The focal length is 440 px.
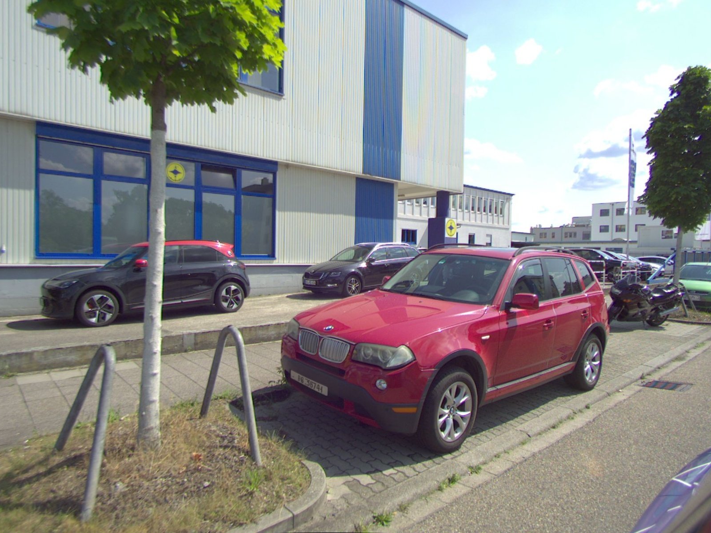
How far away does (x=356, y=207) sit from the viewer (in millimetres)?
15722

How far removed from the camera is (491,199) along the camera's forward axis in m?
46.5

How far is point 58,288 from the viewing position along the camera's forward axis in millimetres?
7841

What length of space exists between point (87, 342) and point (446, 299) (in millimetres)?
5504

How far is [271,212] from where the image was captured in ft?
43.9

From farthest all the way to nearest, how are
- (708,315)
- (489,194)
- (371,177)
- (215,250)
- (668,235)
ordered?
(668,235) → (489,194) → (371,177) → (708,315) → (215,250)

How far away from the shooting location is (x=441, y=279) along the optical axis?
5.73m

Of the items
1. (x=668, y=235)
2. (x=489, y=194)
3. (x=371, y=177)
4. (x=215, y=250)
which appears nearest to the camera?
(x=215, y=250)

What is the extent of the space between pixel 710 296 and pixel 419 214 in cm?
2664

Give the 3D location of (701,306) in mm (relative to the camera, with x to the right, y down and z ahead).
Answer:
(9928, 1098, 13251)

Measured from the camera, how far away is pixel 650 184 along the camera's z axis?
40.4ft

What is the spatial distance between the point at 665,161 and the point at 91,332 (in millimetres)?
14179

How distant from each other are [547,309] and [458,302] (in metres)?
1.12

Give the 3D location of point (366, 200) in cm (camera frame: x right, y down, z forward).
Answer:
(38, -229, 1600)

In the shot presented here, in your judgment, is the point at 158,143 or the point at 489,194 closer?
the point at 158,143

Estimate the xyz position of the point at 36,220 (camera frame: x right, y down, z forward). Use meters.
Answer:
(-7.02, -0.97, 9.34)

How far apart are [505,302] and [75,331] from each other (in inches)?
276

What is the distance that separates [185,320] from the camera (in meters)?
8.92

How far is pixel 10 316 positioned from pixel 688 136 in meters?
16.2

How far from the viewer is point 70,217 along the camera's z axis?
9804 millimetres

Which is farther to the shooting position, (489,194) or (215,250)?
(489,194)

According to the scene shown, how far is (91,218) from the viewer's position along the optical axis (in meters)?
10.1

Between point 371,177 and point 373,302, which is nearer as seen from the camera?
point 373,302
